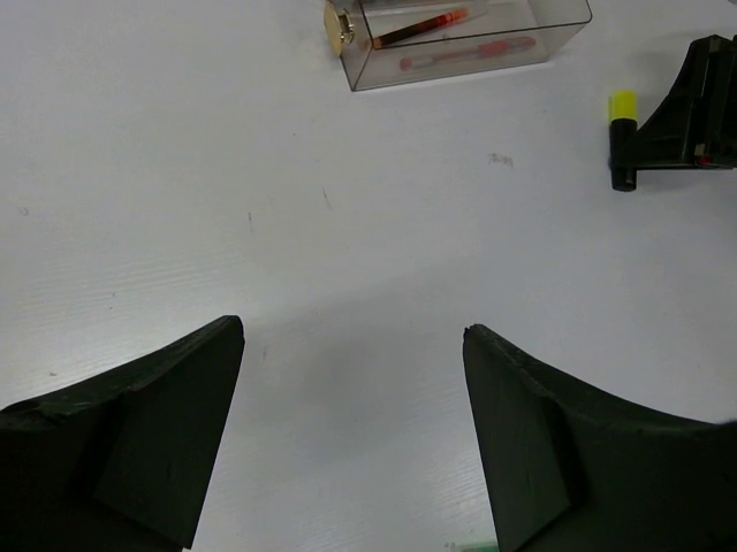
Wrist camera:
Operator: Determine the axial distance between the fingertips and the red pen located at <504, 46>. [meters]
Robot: 0.335
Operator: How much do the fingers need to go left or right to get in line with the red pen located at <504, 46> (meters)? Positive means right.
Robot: 0.125
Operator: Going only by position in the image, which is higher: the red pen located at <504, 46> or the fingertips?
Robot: the red pen located at <504, 46>
